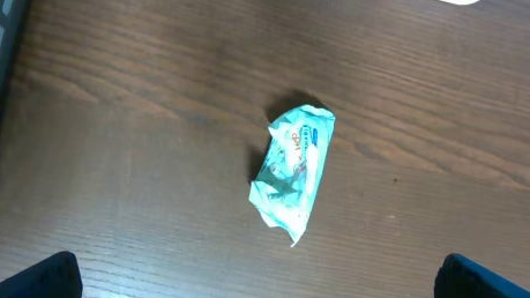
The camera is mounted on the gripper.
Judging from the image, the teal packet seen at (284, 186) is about 11 centimetres long.
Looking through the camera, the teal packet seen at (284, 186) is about 32 centimetres away.
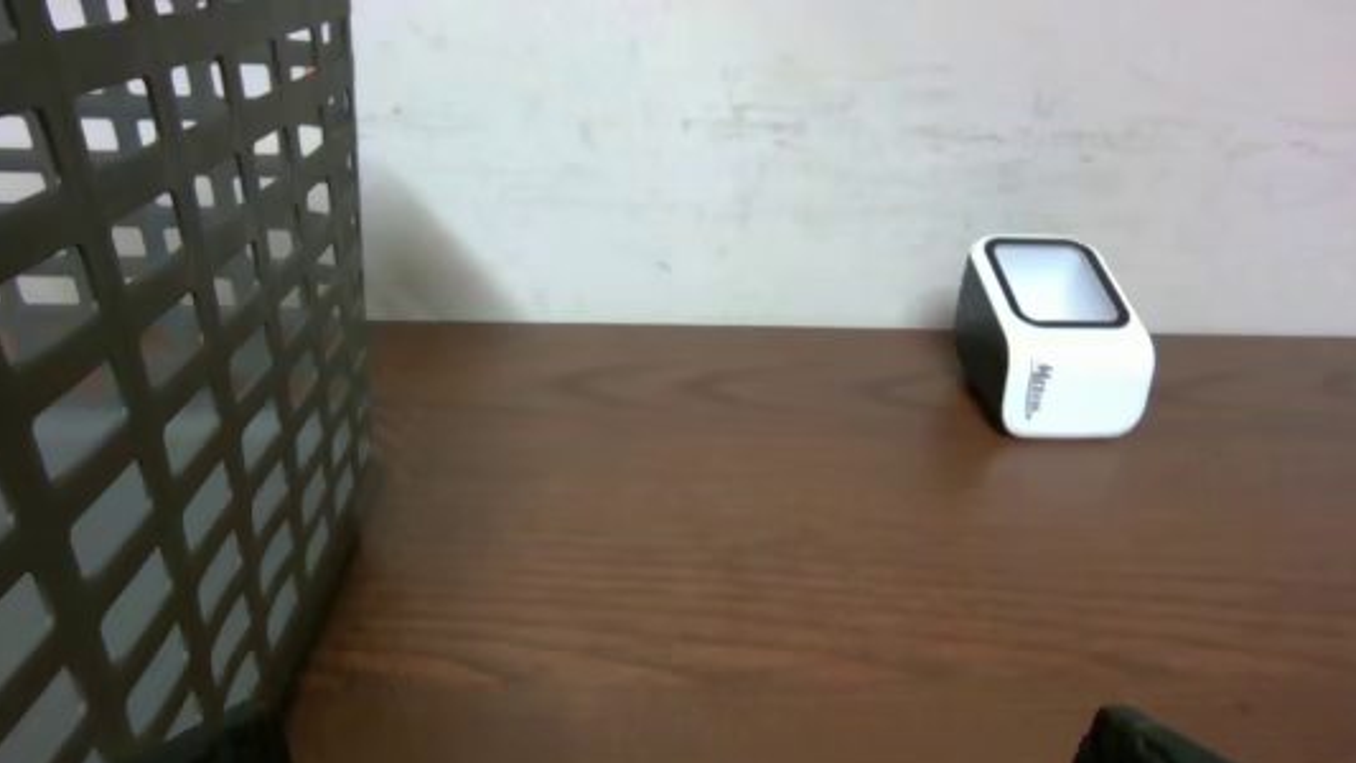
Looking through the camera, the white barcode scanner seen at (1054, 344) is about 47 centimetres away.
